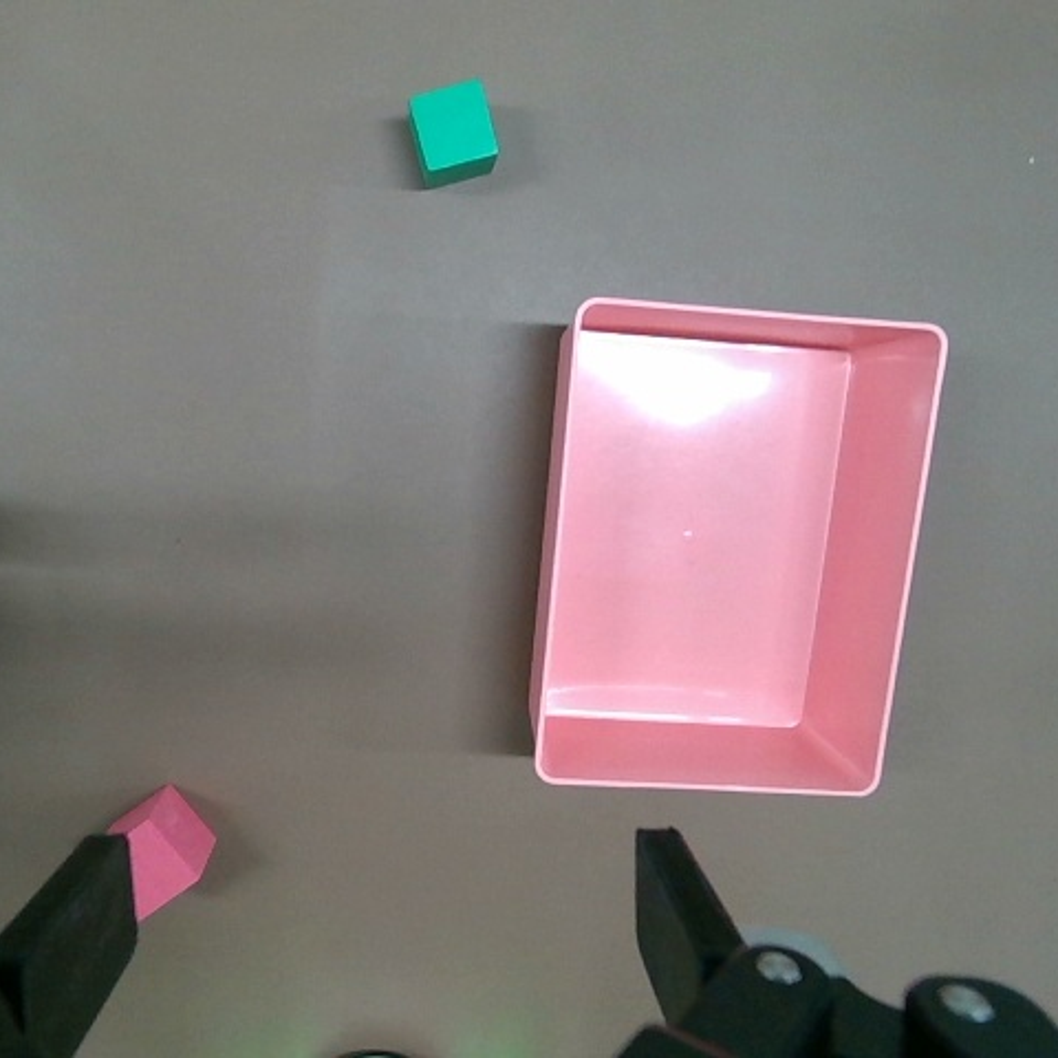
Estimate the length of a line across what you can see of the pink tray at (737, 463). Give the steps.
True size ≈ 25.3 cm
Edges: (544, 537), (911, 567)
Size in the image = sqrt((911 - 544)^2 + (567 - 537)^2) = 368 px
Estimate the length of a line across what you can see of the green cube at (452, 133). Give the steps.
True size ≈ 5.2 cm
Edges: (415, 142), (492, 124)
Size in the image = sqrt((492 - 415)^2 + (142 - 124)^2) = 79 px
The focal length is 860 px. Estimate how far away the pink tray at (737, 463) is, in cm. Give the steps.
Distance = focal length * true size / size in the image = 860 * 25.3 / 368 = 59.1 cm
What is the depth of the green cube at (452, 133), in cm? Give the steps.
Distance = focal length * true size / size in the image = 860 * 5.2 / 79 = 56.6 cm
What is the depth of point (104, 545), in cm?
64.3
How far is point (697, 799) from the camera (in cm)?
69.0
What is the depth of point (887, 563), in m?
0.60
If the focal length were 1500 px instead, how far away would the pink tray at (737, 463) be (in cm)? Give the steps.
Distance = focal length * true size / size in the image = 1500 * 25.3 / 368 = 103.1 cm
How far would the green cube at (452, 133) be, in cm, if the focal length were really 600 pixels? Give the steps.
Distance = focal length * true size / size in the image = 600 * 5.2 / 79 = 39.5 cm
